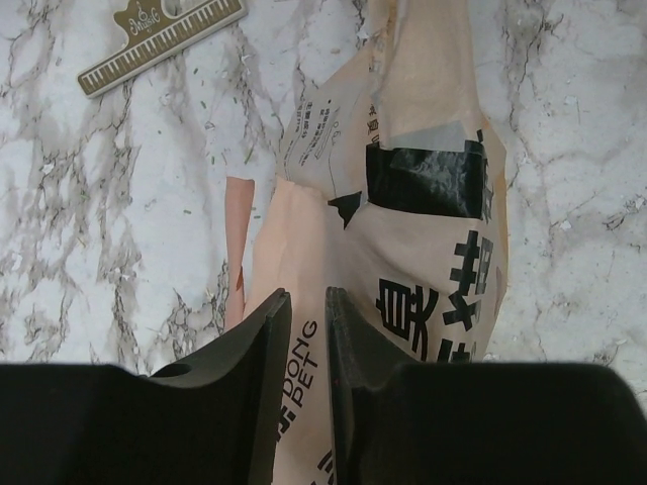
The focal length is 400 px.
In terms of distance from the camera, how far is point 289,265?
0.158m

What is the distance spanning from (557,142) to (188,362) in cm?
27.3

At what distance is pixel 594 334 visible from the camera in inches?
10.13

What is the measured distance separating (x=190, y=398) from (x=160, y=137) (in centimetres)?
31.5

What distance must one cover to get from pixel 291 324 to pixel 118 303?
22.6 centimetres

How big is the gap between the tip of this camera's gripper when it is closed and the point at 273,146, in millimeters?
179

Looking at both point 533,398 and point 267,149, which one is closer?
point 533,398

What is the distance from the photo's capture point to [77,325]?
1.078 ft

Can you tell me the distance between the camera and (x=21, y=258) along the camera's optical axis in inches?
13.35

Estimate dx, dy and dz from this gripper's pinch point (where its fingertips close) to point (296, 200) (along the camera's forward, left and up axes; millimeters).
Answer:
(10, 5, 37)

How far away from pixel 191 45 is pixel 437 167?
28.3 cm

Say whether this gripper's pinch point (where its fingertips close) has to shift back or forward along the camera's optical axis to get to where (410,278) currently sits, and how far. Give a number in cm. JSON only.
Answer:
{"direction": "back", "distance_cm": 3.8}

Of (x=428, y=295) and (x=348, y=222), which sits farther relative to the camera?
(x=348, y=222)

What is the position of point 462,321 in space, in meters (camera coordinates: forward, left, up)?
(0.110, -0.038, -0.021)

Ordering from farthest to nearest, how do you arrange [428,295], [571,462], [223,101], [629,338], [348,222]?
[223,101] > [629,338] > [348,222] > [428,295] > [571,462]

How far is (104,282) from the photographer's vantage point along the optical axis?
12.75 inches

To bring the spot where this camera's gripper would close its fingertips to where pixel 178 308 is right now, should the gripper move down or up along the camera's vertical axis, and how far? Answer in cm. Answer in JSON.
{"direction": "down", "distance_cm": 2.9}

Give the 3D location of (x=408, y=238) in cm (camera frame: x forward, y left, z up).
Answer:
(10.9, -2.2, 0.2)

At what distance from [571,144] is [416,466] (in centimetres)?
29.1

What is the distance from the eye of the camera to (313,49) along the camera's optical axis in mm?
292

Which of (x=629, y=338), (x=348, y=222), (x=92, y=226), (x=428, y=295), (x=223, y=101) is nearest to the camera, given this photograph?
(x=428, y=295)

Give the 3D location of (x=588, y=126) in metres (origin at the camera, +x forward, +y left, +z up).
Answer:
(0.258, -0.172, 0.080)

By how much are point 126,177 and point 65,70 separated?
111 millimetres

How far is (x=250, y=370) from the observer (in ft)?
0.244

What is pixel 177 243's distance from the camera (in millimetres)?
312

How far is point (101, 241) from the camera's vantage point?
324 millimetres

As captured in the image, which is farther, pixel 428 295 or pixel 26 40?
pixel 26 40
